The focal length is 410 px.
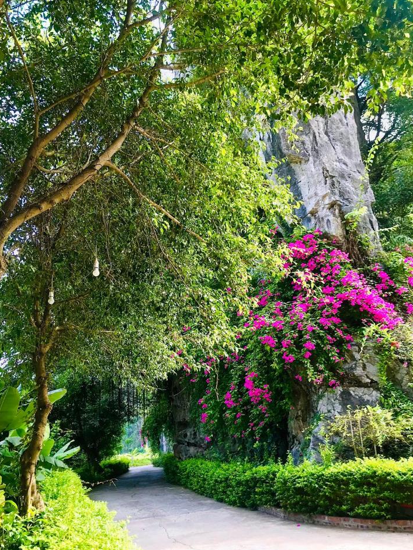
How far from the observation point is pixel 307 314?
936 cm

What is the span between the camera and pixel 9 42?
5475 mm

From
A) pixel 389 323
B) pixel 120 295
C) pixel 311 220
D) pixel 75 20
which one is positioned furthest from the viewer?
pixel 311 220

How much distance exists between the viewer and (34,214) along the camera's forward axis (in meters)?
3.75

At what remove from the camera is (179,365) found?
30.0 ft

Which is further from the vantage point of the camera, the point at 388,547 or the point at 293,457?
the point at 293,457

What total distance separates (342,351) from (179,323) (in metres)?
4.08

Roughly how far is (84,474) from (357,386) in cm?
1139

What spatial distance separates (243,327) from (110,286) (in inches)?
180

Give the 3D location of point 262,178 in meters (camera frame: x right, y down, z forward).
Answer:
(0.91, -1.56, 6.68)

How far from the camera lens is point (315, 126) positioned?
39.9 feet

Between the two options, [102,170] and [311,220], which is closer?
[102,170]

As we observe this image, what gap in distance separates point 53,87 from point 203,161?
205 cm

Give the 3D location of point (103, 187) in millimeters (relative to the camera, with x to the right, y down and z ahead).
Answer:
(-1347, -1151, 5390)

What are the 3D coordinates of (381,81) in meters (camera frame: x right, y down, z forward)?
(1.51, -1.67, 3.57)

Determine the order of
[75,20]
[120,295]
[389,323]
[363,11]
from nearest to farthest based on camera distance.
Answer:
[363,11]
[75,20]
[120,295]
[389,323]

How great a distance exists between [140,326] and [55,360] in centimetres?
153

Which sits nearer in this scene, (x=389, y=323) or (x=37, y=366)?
(x=37, y=366)

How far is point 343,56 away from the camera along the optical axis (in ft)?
11.5

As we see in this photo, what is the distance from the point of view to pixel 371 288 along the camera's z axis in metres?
9.49

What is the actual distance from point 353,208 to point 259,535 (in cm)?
816

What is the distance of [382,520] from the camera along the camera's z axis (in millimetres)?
6146

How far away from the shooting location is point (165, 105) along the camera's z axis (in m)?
5.52
